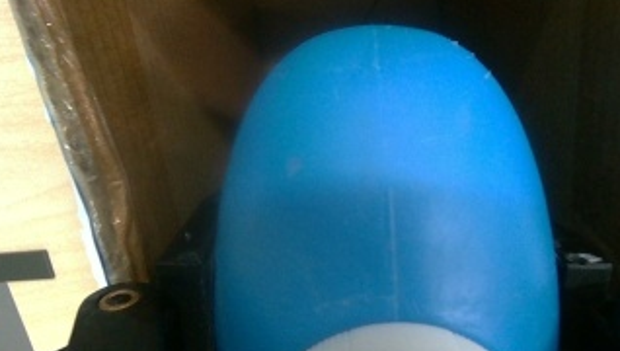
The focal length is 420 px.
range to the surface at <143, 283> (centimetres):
7
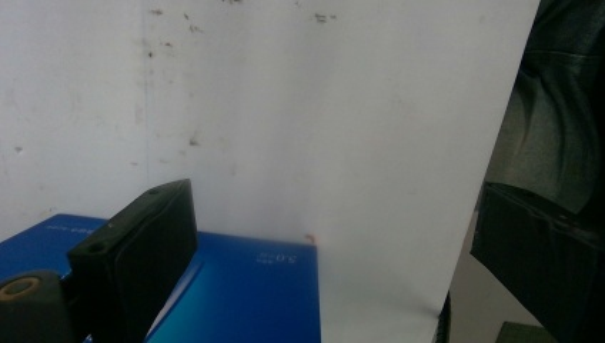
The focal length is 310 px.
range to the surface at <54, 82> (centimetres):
25
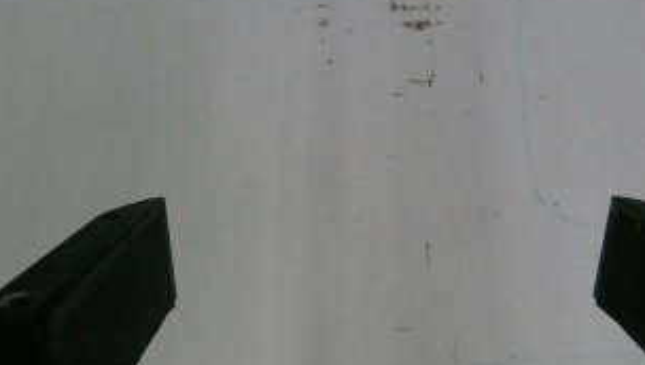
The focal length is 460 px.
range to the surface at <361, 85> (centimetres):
26
